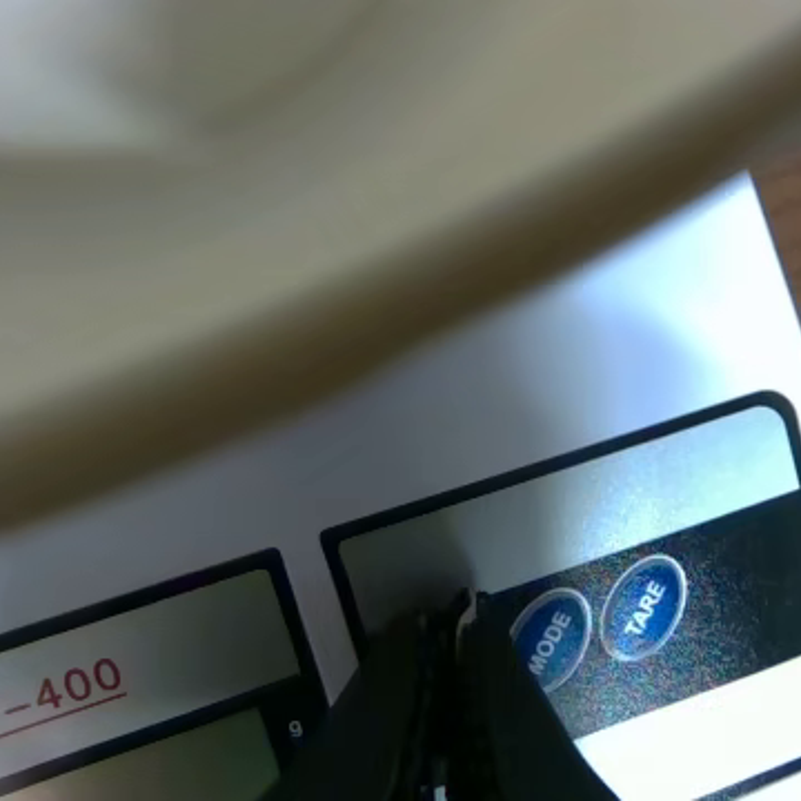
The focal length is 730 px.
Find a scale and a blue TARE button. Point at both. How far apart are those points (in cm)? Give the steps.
Scale: at (577, 466), depth ≈ 9.8 cm
Blue TARE button: at (646, 601), depth ≈ 10.0 cm
Difference in the image plane ≈ 2.2 cm
Depth difference = 10.0 - 9.8 = 0.2 cm
Straight-line distance = sqrt(difference in the image plane^2 + depth difference^2) = sqrt(2.2^2 + 0.2^2) = 2.2 cm
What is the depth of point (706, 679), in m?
0.102
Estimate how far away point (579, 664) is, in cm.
9.9
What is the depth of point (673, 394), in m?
0.100
